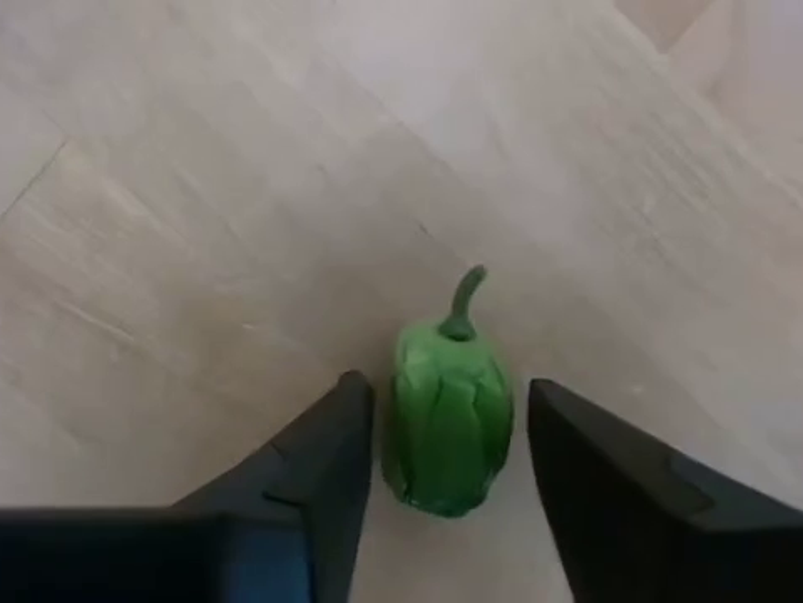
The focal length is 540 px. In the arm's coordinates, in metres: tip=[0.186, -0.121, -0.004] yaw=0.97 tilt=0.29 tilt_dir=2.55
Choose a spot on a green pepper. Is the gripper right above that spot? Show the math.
Green pepper: at (449, 426)
Spot straight below the gripper: (459, 395)
Error right in the image ≈ -0.003 m
Error up in the image ≈ -0.002 m
Image right, in the arm's axes = (cos(yaw), sin(yaw)) = (cos(0.97), sin(0.97)) = (0.565, 0.825)
Image up, in the arm's axes = (-sin(yaw), cos(yaw)) = (-0.825, 0.565)
Move = error right · image right + error up · image up = -0.003 · (0.565, 0.825) + (-0.002) · (-0.825, 0.565) = (0.000, -0.004) m
Goal = tip + move = (0.186, -0.121) + (0.000, -0.004) = (0.186, -0.125) m
Length of the move = √(0.000² + (-0.004)²) = 0.004 m
Lined up (within 0.02 m)? 0.004 < 0.02, so yes
